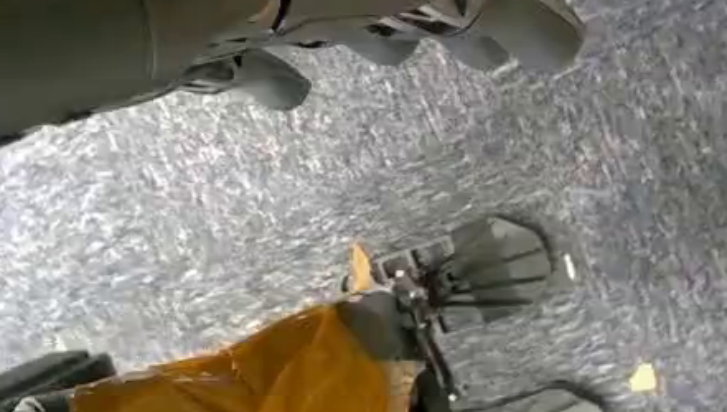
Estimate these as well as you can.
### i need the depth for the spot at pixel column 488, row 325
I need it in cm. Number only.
78.3

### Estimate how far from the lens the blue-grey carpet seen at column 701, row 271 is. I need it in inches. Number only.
26.6

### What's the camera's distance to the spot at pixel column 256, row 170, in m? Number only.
0.898

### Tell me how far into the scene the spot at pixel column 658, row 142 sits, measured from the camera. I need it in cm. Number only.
67.3

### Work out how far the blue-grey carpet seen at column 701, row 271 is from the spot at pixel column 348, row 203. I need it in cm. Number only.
39.3

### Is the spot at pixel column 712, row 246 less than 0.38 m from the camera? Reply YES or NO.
NO.

